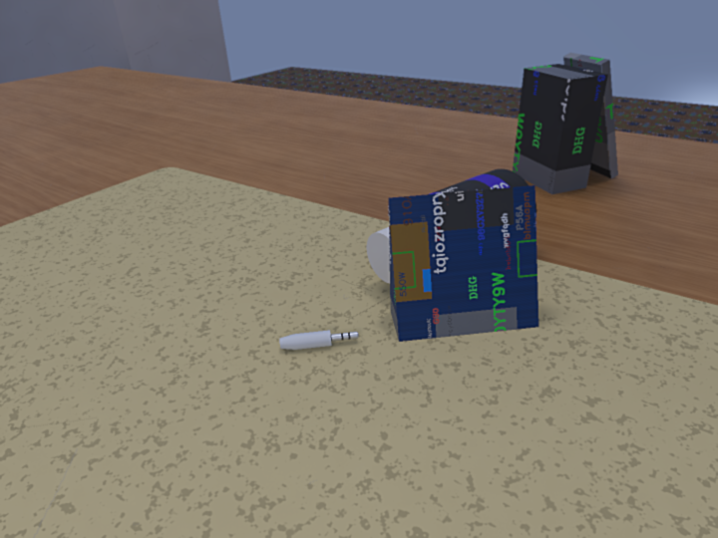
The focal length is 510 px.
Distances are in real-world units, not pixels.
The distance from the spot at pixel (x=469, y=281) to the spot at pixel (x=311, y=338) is 0.084 m.
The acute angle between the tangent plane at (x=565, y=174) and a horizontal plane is 90 degrees.
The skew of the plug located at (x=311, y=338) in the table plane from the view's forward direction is 85 degrees.
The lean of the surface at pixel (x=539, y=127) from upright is 0 degrees.
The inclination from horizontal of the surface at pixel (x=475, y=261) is 68 degrees.
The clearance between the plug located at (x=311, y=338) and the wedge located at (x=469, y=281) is 0.020 m.
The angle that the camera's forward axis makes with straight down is 59 degrees.
